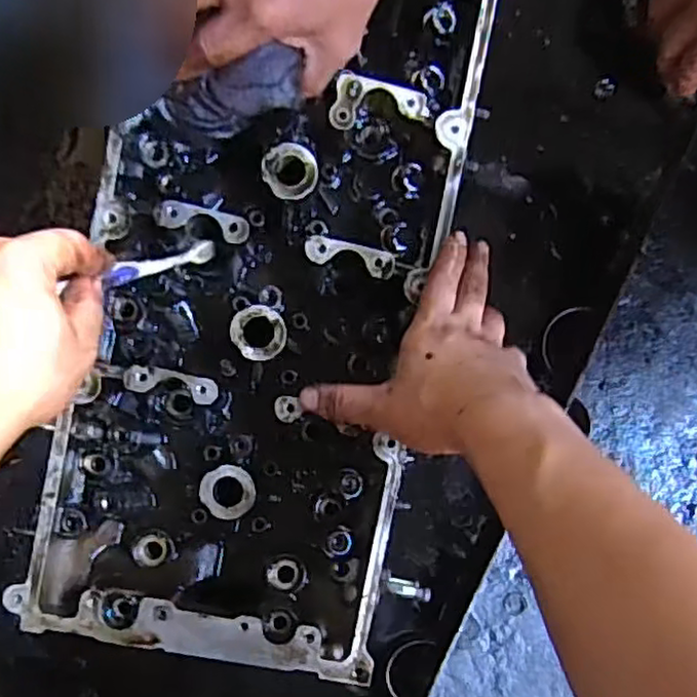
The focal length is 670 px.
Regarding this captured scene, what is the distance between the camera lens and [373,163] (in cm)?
52.1

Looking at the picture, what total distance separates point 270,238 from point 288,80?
10.4 centimetres

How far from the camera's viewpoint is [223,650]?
414 mm

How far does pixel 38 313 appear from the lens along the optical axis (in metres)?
0.339

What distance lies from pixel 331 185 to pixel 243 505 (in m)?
0.236

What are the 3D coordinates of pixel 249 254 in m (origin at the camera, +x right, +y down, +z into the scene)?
(-0.068, -0.058, 0.502)

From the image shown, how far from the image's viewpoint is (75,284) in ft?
1.323

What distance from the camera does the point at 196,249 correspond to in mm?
477

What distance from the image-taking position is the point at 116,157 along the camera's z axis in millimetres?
468

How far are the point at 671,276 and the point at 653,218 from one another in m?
0.054

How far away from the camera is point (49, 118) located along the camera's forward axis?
72.3 centimetres

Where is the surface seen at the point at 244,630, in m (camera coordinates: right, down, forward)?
(-0.069, 0.189, 0.417)

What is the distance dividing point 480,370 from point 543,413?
0.054m

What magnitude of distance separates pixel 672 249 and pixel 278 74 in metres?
0.360

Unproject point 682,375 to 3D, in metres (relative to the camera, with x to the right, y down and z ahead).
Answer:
(0.291, 0.029, 0.586)

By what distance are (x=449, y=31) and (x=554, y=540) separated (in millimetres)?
369

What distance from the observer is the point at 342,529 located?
1.480 ft

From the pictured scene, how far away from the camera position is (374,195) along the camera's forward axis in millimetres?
519
